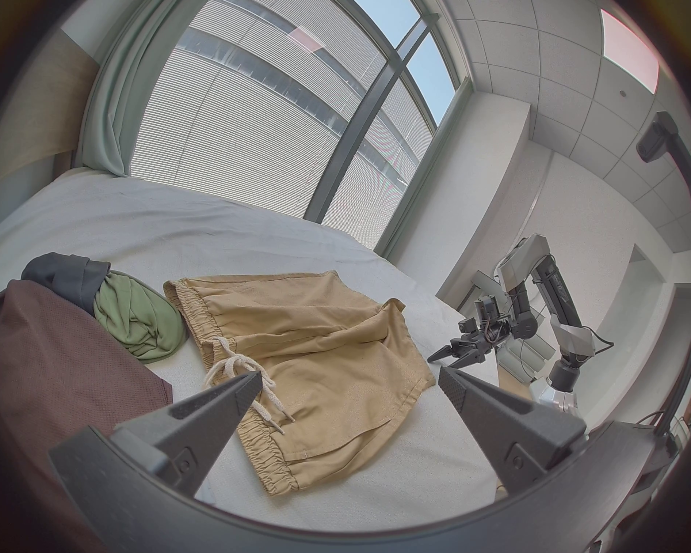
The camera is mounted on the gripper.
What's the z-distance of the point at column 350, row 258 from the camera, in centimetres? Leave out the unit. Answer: 96.4
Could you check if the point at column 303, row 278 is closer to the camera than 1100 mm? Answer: yep
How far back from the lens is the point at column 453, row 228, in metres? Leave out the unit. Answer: 1.888
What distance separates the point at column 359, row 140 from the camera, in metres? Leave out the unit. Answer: 1.285
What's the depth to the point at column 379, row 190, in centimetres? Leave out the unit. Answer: 182.3
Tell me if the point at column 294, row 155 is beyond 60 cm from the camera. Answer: yep
